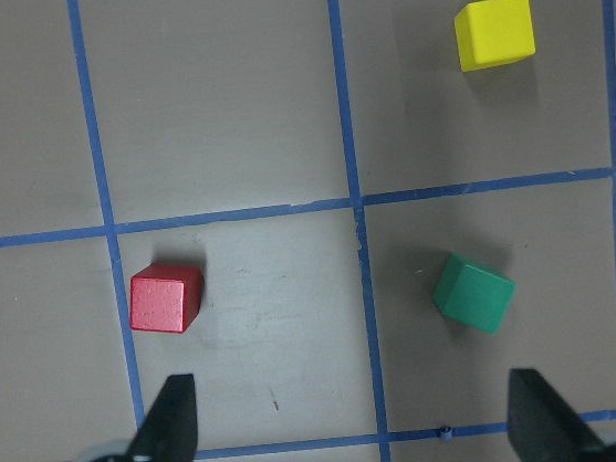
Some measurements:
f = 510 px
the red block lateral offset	0.140 m left
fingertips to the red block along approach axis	0.287 m
